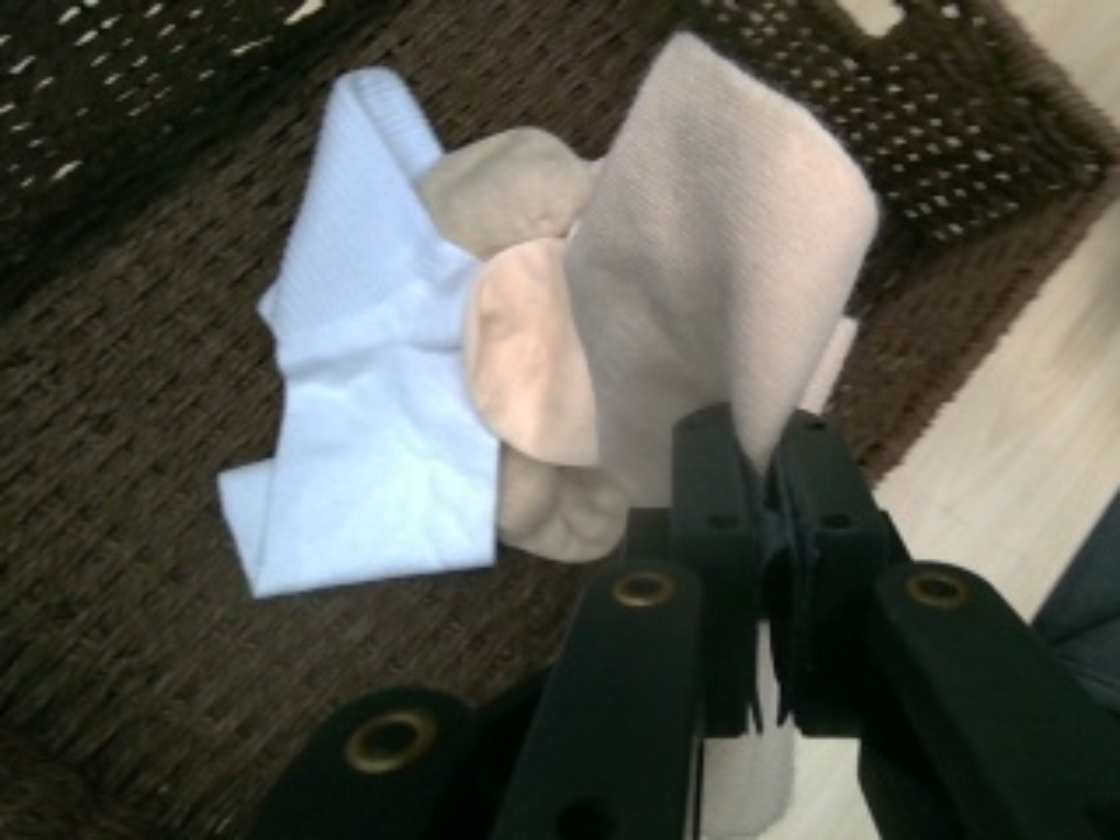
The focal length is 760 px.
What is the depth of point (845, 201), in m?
0.087
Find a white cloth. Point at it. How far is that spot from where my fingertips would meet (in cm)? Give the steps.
Where the fingertips would meet: at (744, 464), depth ~ 11.2 cm
White cloth: at (369, 498), depth ~ 27.7 cm
Ahead = object depth - fingertip depth = 27.7 - 11.2 = 16.5 cm
Right of the fingertips ~ -12.2 cm
Down from the fingertips ~ 2.3 cm
Total distance = sqrt(ahead**2 + right**2 + down**2) = sqrt(16.5**2 + (-12.2)**2 + 2.3**2) = 20.6 cm
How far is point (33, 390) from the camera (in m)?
0.261
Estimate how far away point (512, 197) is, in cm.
28.0
